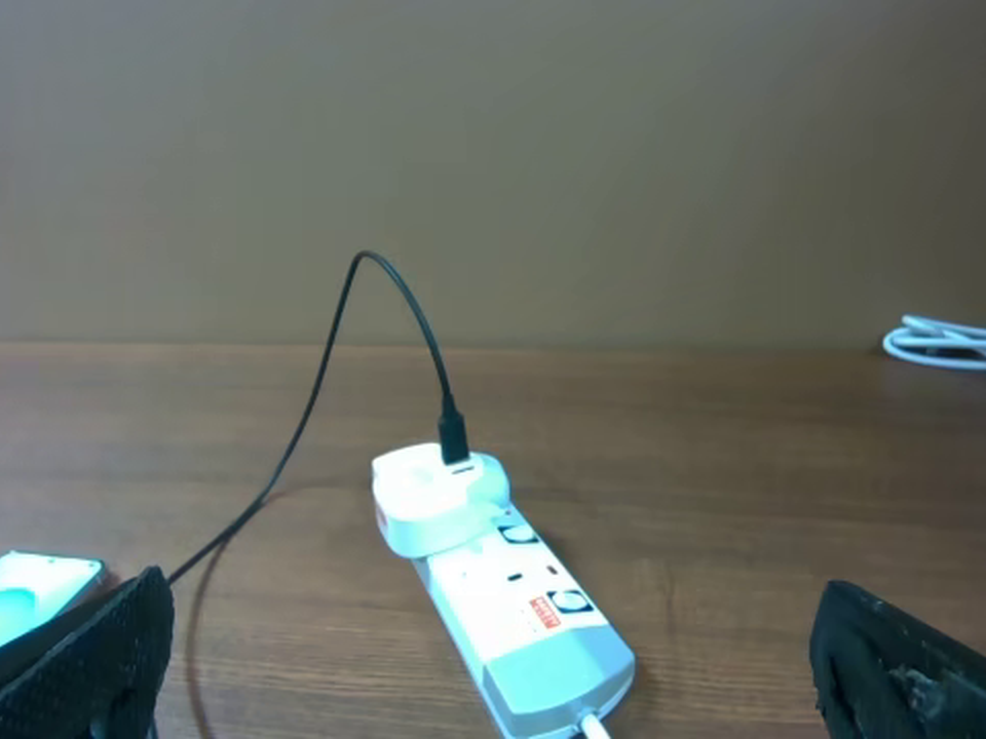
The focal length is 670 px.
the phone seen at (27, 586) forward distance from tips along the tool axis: 20 centimeters.
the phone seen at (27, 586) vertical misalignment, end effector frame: Down 18 centimeters.
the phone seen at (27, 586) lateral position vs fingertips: Left 25 centimeters.
